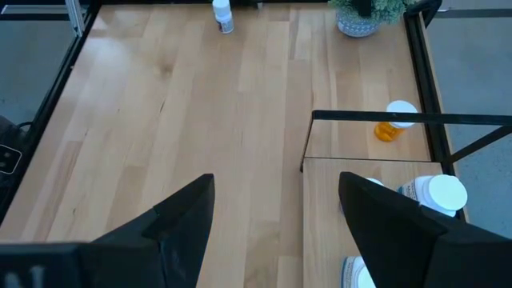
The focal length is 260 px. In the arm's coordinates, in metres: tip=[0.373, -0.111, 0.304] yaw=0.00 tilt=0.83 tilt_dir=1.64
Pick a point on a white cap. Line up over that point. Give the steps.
White cap: pixel (446, 193)
Going straight down, the gripper lands at: (277, 250)
Offset right in the picture ≈ 0.181 m
Offset up in the picture ≈ 0.045 m
Picture right, in the arm's axes = (cos(yaw), sin(yaw)) = (cos(0.00), sin(0.00)) = (1.000, 0.000)
Picture up, in the arm's axes = (-sin(yaw), cos(yaw)) = (0.000, 1.000)
Move = offset right × picture right + offset up × picture up = 0.181 × (1.000, 0.000) + 0.045 × (0.000, 1.000) = (0.181, 0.045) m
Goal = tip + move = (0.373, -0.111) + (0.181, 0.045) = (0.554, -0.066) m
Distance to move = √(0.181² + 0.045²) = 0.187 m
Lined up before the move (within 0.02 m)? 0.187 ≥ 0.02, so no
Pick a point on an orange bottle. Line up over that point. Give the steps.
Orange bottle: pixel (397, 105)
Going straight down, the gripper lands at: (277, 250)
Offset right in the picture ≈ 0.189 m
Offset up in the picture ≈ 0.199 m
Picture right, in the arm's axes = (cos(yaw), sin(yaw)) = (cos(0.00), sin(0.00)) = (1.000, 0.000)
Picture up, in the arm's axes = (-sin(yaw), cos(yaw)) = (0.000, 1.000)
Move = offset right × picture right + offset up × picture up = 0.189 × (1.000, 0.000) + 0.199 × (0.000, 1.000) = (0.189, 0.199) m
Goal = tip + move = (0.373, -0.111) + (0.189, 0.199) = (0.562, 0.088) m
Distance to move = √(0.189² + 0.199²) = 0.274 m
Lined up before the move (within 0.02 m)? 0.274 ≥ 0.02, so no
